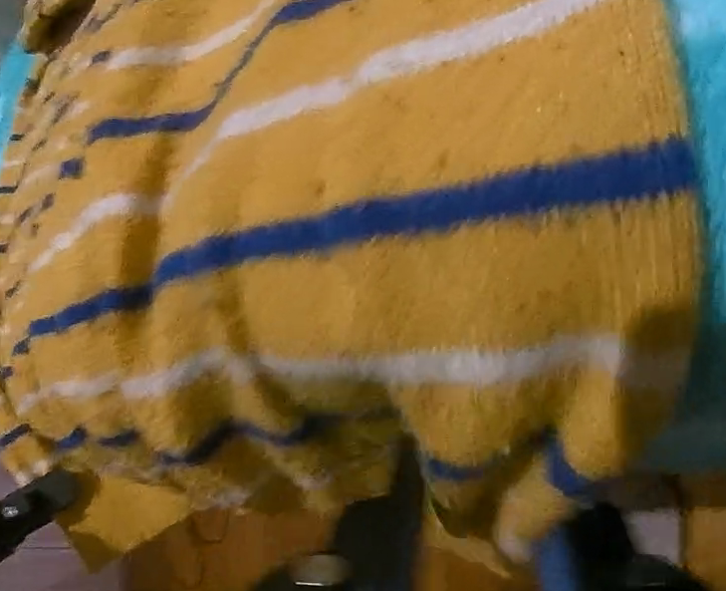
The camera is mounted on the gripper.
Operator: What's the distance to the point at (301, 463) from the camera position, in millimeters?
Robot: Roughly 122mm.
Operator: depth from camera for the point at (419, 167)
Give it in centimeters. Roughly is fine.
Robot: It's roughly 7cm from the lens.
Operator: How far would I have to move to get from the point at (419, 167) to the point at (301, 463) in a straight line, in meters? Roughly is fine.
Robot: Best guess: 0.07m.
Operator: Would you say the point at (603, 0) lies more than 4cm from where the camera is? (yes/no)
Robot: Yes
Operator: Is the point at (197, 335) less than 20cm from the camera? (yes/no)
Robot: Yes
